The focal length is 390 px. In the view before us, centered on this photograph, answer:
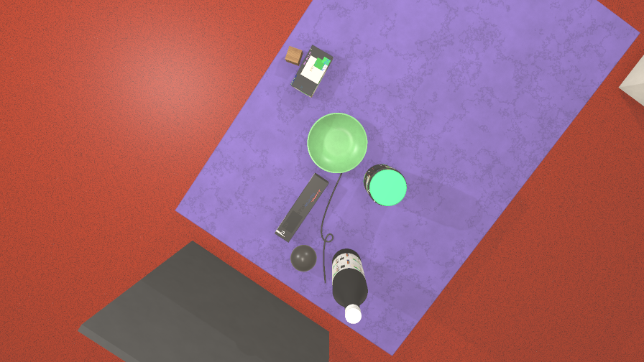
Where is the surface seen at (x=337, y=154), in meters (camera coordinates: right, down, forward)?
(0.039, -0.066, 0.973)

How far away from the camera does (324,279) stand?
3.319 feet

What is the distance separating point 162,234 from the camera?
1.657 metres

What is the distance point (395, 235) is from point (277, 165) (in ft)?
1.160

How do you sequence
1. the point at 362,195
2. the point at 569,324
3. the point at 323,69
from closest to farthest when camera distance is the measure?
the point at 323,69 → the point at 362,195 → the point at 569,324

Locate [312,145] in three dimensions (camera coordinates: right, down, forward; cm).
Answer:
(-2.4, -8.8, 95.7)

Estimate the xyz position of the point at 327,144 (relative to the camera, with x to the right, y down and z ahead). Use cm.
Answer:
(1.4, -9.1, 97.0)

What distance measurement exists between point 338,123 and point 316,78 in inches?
4.72

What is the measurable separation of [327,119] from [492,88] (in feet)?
1.358

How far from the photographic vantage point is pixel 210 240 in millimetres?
1656

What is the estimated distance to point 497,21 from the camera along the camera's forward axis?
931 millimetres

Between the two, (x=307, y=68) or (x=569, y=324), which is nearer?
(x=307, y=68)

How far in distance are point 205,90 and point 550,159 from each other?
4.734 feet

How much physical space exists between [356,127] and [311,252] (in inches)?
12.91

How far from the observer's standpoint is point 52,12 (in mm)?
1559

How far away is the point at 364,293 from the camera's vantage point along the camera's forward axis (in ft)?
2.626

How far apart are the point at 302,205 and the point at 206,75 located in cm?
89.8

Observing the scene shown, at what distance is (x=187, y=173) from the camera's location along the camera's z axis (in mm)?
1624

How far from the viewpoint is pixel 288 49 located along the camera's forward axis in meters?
0.918

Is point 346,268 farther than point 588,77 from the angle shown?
No

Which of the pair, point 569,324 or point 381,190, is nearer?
point 381,190

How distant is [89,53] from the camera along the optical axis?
1.575 m

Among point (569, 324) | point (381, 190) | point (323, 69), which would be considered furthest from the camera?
point (569, 324)
